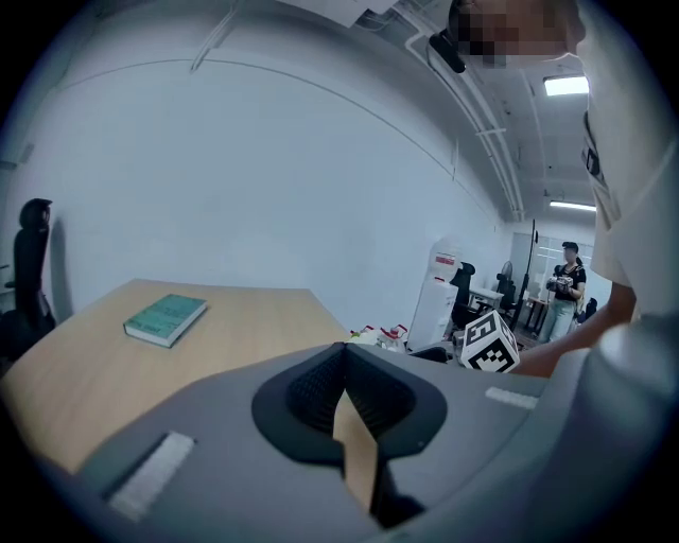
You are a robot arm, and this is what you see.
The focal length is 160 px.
deeper of the spot at (250,170) and the spot at (267,340): The spot at (250,170)
distance camera to the spot at (430,258): 1.525 metres
the spot at (451,159) depth from viewpoint: 1.447 metres
